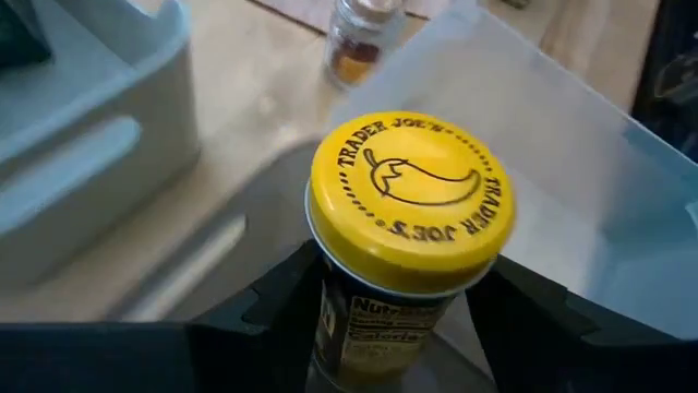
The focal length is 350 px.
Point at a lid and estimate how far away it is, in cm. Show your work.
Position in the image: (410, 195)
Edge pixels: (310, 190), (513, 215)
Apparent size = √((513 - 310)² + (215 - 190)²) = 205 px
Actual size ≈ 4.3 cm
Distance = focal length × actual size / apparent size = 350 × 4.3 / 205 = 7.3 cm
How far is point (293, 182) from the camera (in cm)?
19.8
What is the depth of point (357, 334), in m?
0.089
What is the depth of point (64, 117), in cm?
11.4
